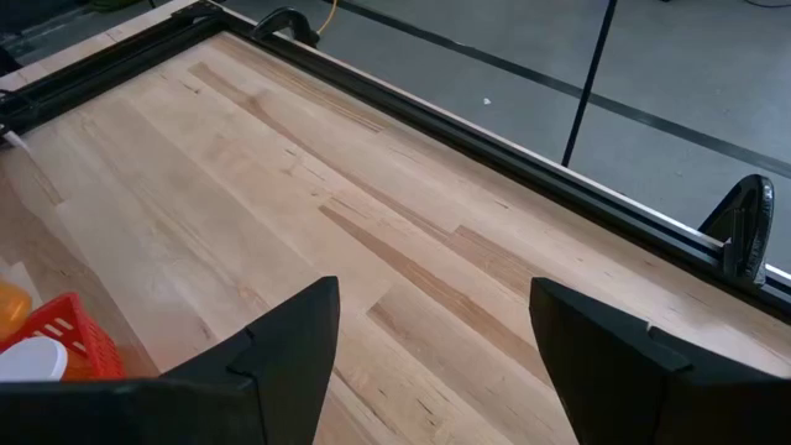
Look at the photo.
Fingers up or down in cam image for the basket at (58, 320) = down
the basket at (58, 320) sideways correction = 25.1 centimetres left
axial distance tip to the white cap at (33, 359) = 10.0 centimetres
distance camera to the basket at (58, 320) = 27.7 centimetres
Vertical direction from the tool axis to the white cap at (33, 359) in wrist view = down
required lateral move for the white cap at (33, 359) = left
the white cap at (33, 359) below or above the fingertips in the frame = below
